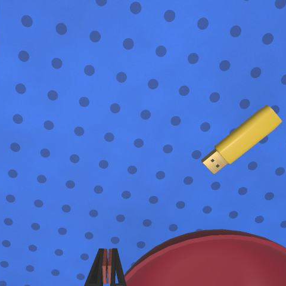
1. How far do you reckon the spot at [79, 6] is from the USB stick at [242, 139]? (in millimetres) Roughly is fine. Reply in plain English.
approx 123 millimeters
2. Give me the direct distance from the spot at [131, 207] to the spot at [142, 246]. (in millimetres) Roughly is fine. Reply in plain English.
It comes to 35 millimeters.
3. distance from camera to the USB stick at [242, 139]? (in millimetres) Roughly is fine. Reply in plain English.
Looks like 192 millimeters.
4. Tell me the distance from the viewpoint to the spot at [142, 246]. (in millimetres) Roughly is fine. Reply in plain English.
Its depth is about 228 millimeters.
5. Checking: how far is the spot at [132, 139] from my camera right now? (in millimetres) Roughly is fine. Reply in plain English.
Depth: 198 millimeters.
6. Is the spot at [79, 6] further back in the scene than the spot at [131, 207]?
No
